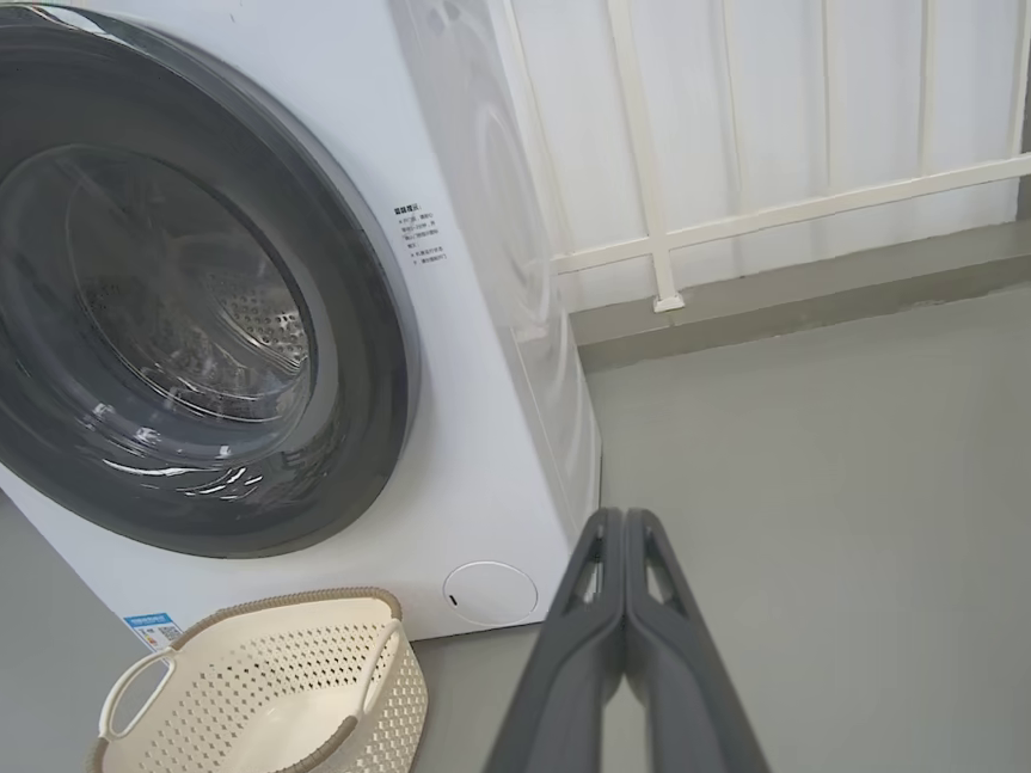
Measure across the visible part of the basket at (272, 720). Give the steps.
True span ≈ 30.5 cm
Opposite edges: (94, 746), (425, 699)
Span in the image = sqrt((425 - 94)^2 + (746 - 699)^2) = 334 px
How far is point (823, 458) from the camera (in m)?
0.847
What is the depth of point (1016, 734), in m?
0.466
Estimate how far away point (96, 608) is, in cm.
93.5
